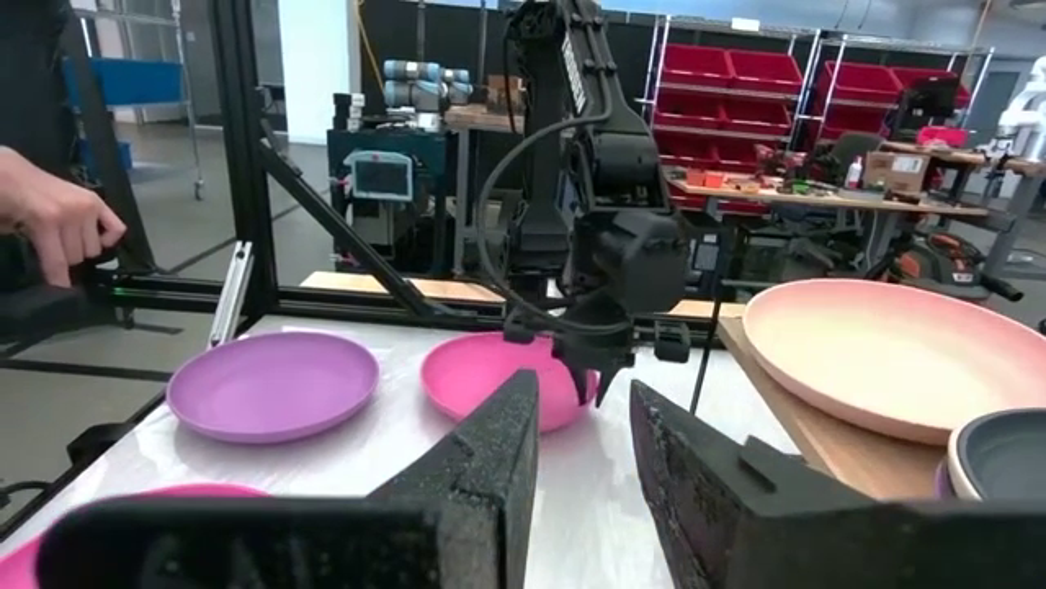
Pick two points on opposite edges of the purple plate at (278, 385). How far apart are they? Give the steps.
True size: about 18.6 cm
Opposite edges: (169, 387), (375, 387)
Size in pixels = 375 - 169 = 206 px
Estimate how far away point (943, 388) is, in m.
0.363
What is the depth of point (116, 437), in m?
0.454
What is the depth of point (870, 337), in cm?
40.5
